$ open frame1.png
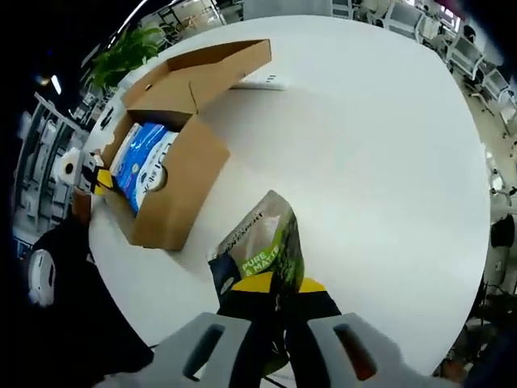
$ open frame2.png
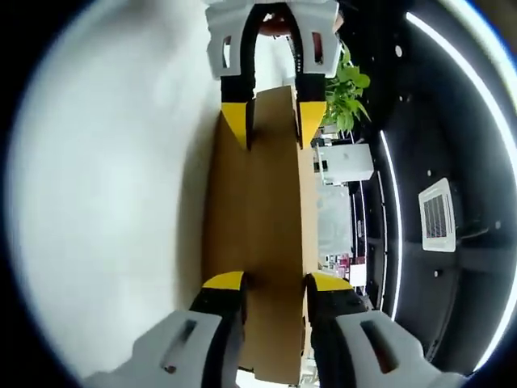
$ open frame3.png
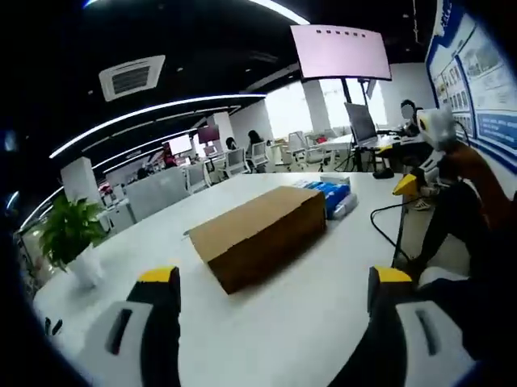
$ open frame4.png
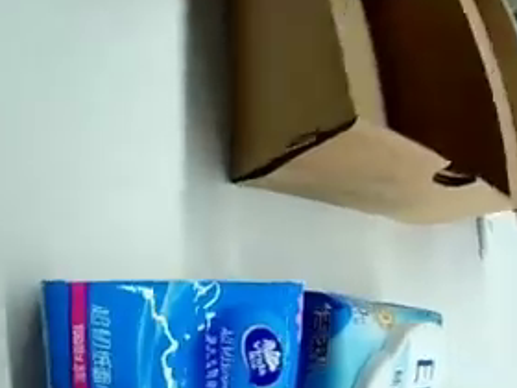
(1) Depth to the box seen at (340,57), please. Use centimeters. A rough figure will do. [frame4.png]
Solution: 15 centimeters
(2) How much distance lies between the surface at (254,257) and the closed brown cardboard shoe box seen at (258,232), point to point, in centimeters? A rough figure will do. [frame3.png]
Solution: 5 centimeters
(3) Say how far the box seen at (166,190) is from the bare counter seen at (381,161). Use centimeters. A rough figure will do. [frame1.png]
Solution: 25 centimeters
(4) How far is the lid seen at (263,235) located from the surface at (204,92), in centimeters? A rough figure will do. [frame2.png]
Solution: 19 centimeters
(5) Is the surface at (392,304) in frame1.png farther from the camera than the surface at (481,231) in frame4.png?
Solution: no
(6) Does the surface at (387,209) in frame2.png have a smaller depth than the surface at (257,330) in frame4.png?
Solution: no
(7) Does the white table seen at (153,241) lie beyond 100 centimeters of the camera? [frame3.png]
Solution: no
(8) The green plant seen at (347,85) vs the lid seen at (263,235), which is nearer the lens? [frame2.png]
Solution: the lid
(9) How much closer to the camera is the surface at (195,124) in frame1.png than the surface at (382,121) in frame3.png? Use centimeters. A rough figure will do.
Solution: 271 centimeters
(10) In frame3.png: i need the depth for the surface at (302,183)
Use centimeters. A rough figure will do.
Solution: 56 centimeters
